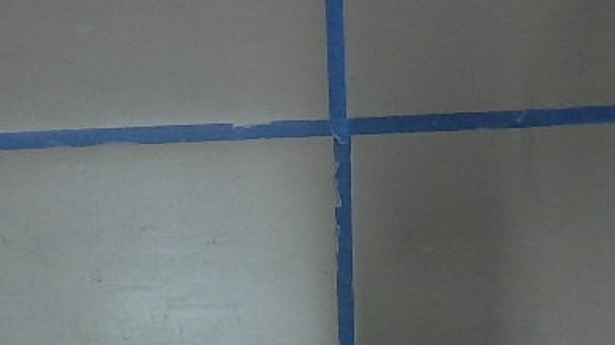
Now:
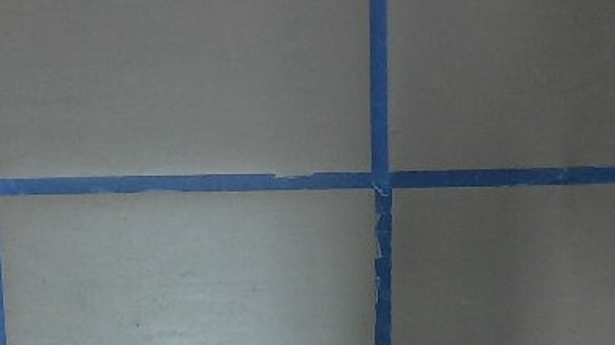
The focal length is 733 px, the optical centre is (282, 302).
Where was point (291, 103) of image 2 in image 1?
[247, 50]
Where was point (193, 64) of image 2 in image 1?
[146, 12]
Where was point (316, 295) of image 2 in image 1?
[278, 245]
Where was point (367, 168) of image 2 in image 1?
[325, 115]
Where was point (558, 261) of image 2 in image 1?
[519, 206]
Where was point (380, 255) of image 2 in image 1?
[340, 204]
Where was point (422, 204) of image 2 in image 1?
[382, 151]
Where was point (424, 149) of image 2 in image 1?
[382, 95]
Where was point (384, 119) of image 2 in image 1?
[341, 65]
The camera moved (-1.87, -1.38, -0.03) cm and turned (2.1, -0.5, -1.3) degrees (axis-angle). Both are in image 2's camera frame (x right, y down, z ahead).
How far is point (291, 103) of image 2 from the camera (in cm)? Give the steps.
In image 1: (247, 50)
Lens distortion: small
Corrected for the turn = (247, 50) rotated by (-2.1, 0.5, 1.3) degrees = (259, 79)
Shift in x = 259 - 291 = -32 px
Pixels from centre = 259 - 282 = -23 px
Depth = (focal length * move right - pixels from centre * move ahead) / shift = (733 * (-1.87) - (-23) * (-0.03)) / (-32) = (-1370.71 - 0.69) / (-32) = -1371.4 / (-32) = 42.9 cm
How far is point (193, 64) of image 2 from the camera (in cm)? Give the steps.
In image 1: (146, 12)
Lens distortion: small
Corrected for the turn = (146, 12) rotated by (-2.1, 0.5, 1.3) degrees = (161, 40)
Shift in x = 161 - 193 = -32 px
Pixels from centre = 161 - 282 = -121 px
Depth = (focal length * move right - pixels from centre * move ahead) / shift = (733 * (-1.87) - (-121) * (-0.03)) / (-32) = (-1370.71 - 3.63) / (-32) = -1374.34 / (-32) = 42.9 cm
